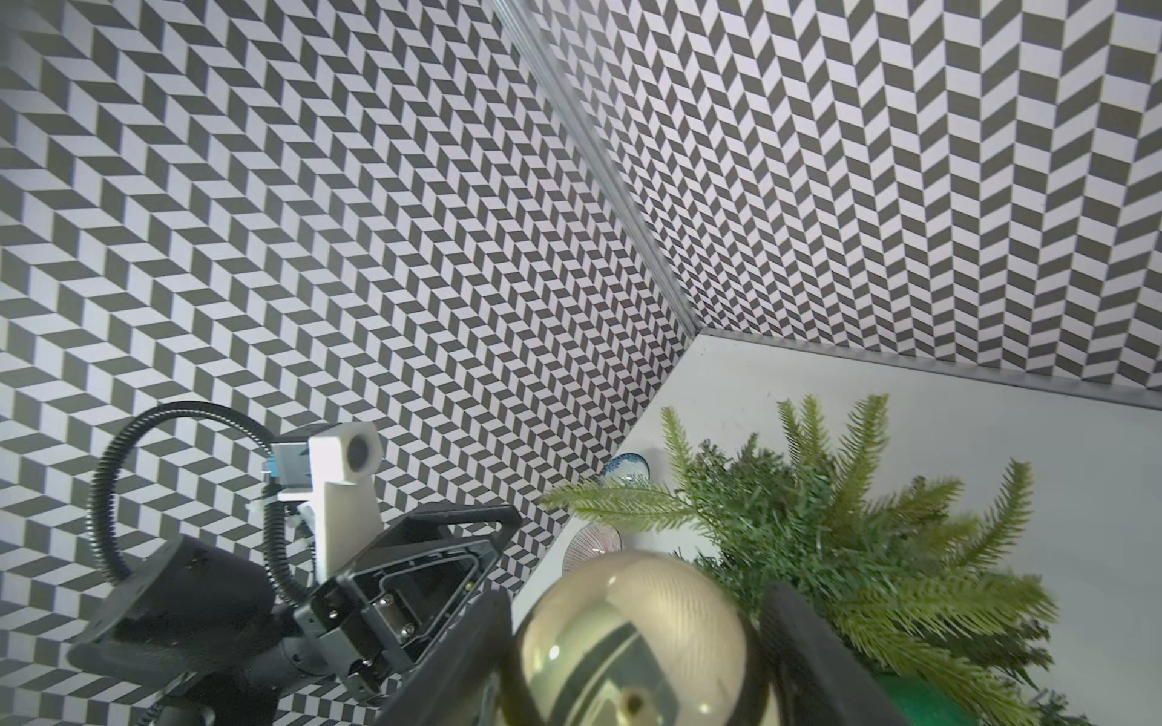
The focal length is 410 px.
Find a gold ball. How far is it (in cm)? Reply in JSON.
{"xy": [635, 648], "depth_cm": 6.7}
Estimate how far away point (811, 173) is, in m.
0.492
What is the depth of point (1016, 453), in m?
0.465
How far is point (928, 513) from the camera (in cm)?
22.4
